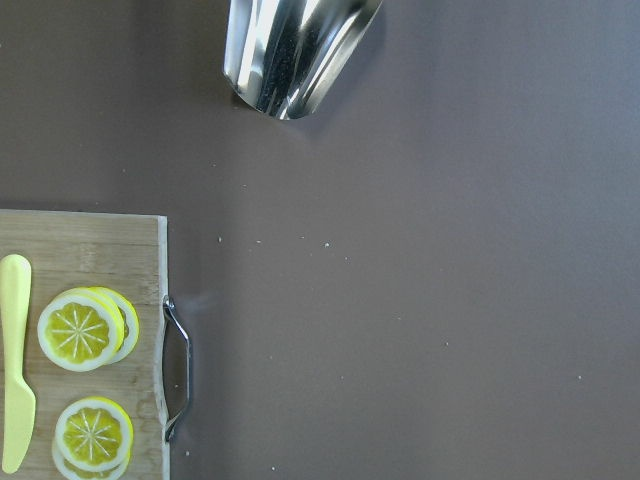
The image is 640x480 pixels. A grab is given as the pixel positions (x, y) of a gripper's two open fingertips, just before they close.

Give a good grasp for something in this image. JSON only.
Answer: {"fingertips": [[56, 279], [125, 373]]}

